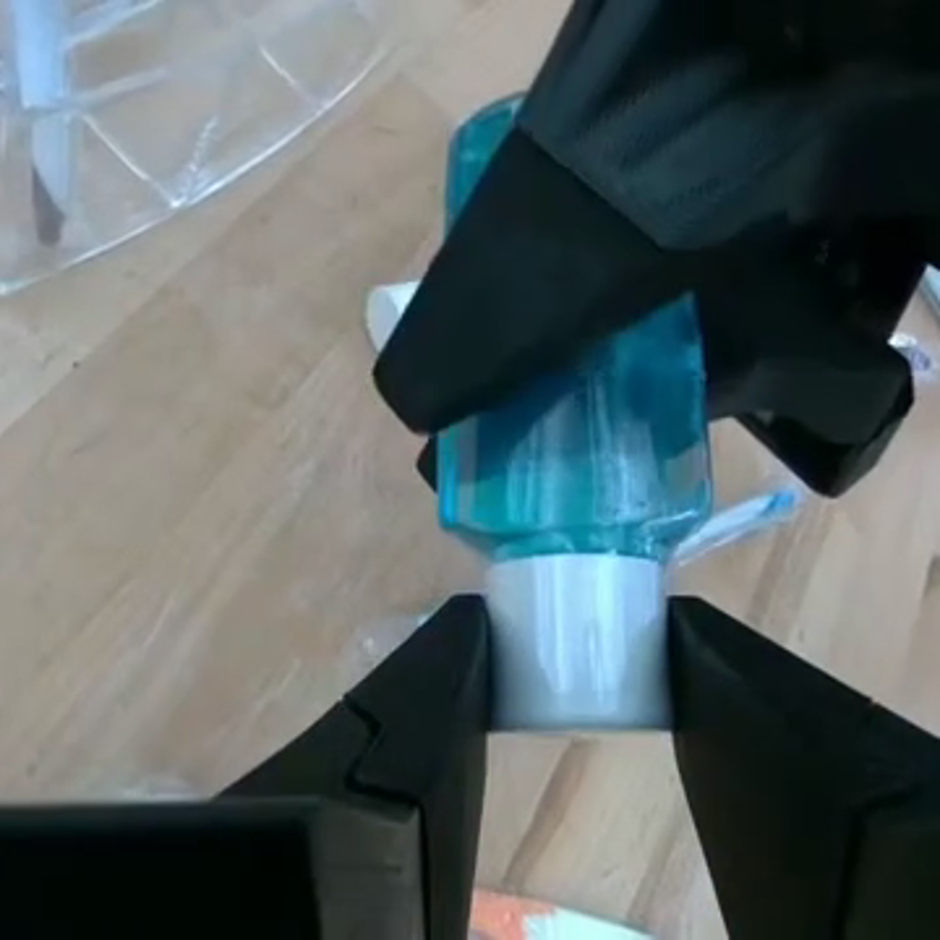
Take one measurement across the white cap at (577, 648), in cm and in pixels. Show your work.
Actual size ≈ 1.9 cm
Opposite edges: (574, 557), (581, 729)
Apparent size = √((581 − 574)² + (729 − 557)²) = 172 px
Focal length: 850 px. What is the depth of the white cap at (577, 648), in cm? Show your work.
Depth = focal length × actual size ÷ apparent size = 850 × 1.9 ÷ 172 = 9.4 cm
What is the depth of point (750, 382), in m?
0.136
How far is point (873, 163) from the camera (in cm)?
9.4
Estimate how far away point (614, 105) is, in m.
0.100
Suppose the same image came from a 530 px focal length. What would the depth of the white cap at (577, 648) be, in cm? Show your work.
Depth = focal length × actual size ÷ apparent size = 530 × 1.9 ÷ 172 = 5.9 cm
